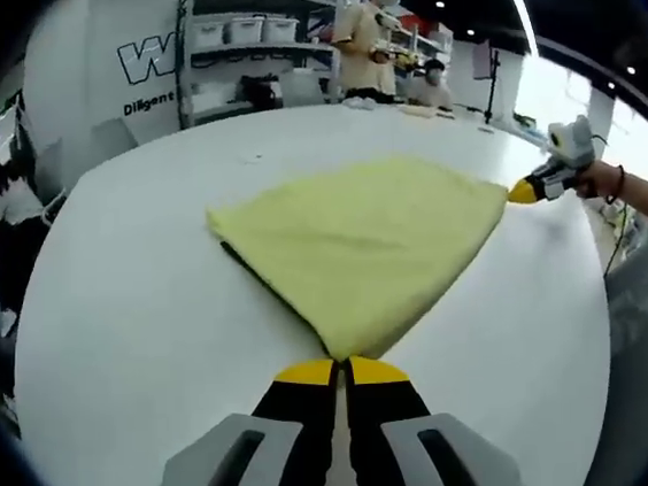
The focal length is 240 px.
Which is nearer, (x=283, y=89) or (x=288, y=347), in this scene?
(x=288, y=347)

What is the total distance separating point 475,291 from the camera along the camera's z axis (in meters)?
0.173

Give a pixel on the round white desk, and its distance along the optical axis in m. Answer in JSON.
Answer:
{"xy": [140, 319], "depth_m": 0.146}

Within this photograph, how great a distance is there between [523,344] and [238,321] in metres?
0.214

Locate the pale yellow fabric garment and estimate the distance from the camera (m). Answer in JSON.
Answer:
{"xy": [359, 244], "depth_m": 0.203}

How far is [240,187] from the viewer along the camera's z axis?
0.311 meters

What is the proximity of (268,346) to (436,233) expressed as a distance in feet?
0.605

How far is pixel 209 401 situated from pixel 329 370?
80mm

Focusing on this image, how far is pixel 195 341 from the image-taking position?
0.139 meters

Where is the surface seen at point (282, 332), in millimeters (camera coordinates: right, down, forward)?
(-28, 58, 149)

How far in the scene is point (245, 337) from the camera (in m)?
0.145

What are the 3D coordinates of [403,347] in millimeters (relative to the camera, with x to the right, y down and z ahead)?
(50, 67, 140)

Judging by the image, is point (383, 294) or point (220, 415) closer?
point (220, 415)

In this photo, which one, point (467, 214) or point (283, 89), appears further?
point (283, 89)

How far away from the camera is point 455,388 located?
11.3 centimetres

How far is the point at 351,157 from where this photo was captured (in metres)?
0.406

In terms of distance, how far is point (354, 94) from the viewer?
1247 mm

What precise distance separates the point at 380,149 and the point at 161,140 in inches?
27.84

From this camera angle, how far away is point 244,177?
1.115ft
